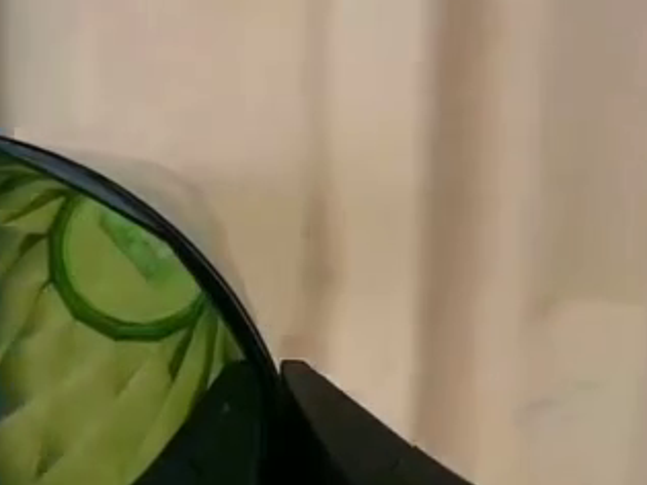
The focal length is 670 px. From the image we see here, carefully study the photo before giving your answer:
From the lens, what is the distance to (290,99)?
11.52 inches

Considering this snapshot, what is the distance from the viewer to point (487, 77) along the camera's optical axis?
29.2cm

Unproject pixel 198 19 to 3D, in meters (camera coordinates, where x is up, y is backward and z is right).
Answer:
(0.097, -0.288, -0.055)

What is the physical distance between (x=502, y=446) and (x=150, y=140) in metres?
0.210

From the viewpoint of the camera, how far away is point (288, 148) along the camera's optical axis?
0.295 metres

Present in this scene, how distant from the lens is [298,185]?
0.297 meters

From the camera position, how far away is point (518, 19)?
289mm

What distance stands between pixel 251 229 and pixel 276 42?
0.267ft

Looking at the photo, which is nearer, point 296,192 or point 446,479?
point 446,479

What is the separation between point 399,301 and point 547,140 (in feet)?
0.295

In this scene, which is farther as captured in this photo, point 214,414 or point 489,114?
point 489,114

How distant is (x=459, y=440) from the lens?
311 mm

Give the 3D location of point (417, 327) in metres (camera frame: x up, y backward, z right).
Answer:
(-0.038, -0.304, 0.040)

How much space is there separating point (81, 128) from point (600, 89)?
0.221m

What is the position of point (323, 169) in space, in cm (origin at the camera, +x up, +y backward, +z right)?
(3.2, -29.6, -0.1)

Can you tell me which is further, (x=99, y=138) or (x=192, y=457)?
(x=99, y=138)

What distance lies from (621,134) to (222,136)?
0.165m

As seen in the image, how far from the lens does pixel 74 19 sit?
28.8 cm

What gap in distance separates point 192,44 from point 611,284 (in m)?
0.207

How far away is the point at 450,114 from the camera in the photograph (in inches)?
11.55

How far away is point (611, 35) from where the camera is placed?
0.290 meters
